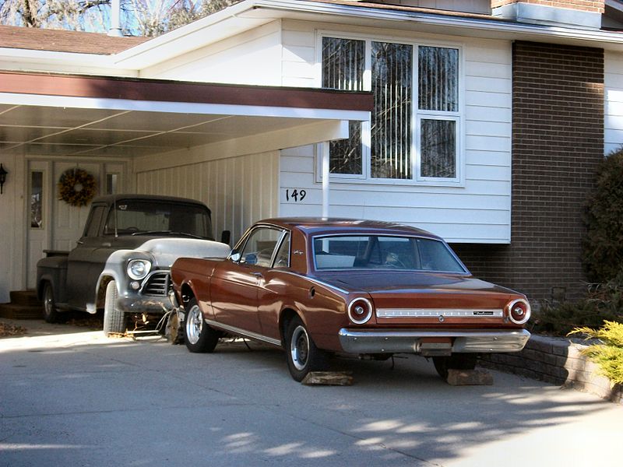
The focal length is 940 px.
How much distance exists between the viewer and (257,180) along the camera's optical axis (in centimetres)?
1439

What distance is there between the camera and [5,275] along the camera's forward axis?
700 inches

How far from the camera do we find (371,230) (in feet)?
30.7

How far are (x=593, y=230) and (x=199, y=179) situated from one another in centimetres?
668

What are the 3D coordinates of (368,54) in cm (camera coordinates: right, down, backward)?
(88, -276, -1445)

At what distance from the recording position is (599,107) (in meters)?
15.9

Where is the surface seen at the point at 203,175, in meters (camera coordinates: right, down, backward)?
(-1.85, -1.00, -16.14)

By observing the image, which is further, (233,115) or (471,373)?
(233,115)

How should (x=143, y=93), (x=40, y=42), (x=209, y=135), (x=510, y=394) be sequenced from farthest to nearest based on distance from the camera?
(x=40, y=42) > (x=209, y=135) > (x=143, y=93) > (x=510, y=394)

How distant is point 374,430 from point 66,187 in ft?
41.6

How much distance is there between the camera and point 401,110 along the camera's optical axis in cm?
1481

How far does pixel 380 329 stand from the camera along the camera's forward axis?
802cm

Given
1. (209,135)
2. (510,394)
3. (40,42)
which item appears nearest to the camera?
(510,394)

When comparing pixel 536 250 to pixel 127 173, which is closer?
pixel 536 250

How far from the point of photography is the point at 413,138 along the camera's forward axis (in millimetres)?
14836

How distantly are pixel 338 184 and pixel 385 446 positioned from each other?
320 inches

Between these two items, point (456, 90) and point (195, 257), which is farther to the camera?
point (456, 90)

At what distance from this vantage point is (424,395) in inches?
333

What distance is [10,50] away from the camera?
1647cm

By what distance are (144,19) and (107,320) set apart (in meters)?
24.6

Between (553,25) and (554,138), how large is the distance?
1.82 m

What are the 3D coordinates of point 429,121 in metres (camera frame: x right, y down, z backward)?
(1.88, -1.79, -15.00)

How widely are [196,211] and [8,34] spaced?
7379mm
